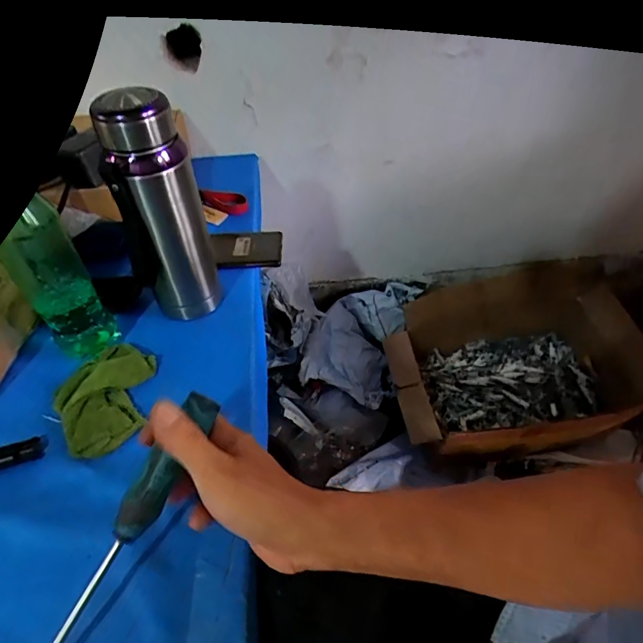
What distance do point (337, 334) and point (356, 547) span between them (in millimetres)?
779

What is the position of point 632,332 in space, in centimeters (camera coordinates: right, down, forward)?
(77.6, 2.6, 112.1)

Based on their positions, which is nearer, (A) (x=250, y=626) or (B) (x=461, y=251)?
(A) (x=250, y=626)

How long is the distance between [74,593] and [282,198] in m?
0.772

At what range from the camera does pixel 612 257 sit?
1126mm

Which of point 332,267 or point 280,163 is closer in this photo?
point 280,163

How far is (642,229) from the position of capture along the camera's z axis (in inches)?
41.75

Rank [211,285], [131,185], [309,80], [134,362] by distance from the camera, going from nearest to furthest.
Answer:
1. [131,185]
2. [134,362]
3. [211,285]
4. [309,80]

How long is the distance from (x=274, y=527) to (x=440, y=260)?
111.0 cm

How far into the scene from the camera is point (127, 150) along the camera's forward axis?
0.402 meters

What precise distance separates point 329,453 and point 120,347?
0.704m

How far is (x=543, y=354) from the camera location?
1088 mm

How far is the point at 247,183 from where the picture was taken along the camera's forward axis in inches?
30.92

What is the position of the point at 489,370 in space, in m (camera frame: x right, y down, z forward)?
(0.402, 0.119, 1.075)

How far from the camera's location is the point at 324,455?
1087mm

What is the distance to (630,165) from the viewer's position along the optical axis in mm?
848

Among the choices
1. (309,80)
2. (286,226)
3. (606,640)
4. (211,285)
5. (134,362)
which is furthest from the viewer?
(286,226)

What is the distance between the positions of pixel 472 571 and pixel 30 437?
1.305 feet

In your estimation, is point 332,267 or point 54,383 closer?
point 54,383

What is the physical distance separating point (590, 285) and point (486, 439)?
1.917 ft

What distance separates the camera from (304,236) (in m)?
1.021

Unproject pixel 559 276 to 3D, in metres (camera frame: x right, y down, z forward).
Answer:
(0.581, -0.110, 1.097)

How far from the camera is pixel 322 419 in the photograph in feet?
3.558
